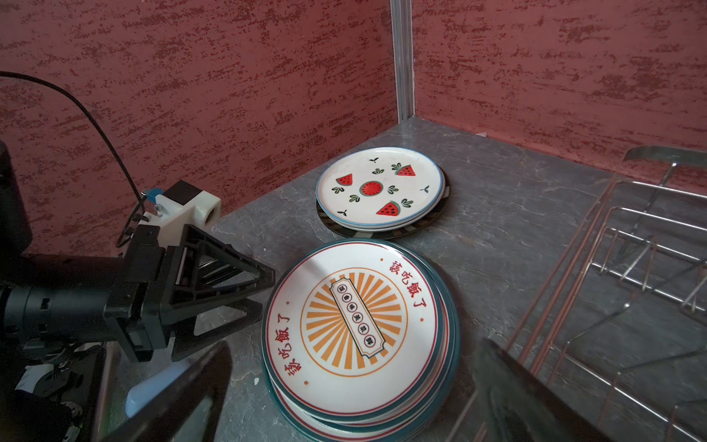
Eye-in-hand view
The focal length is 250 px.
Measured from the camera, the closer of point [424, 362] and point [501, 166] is point [424, 362].
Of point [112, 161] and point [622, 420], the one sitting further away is point [112, 161].
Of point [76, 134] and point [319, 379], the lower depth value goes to point [319, 379].
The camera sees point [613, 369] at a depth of 213 millimetres.
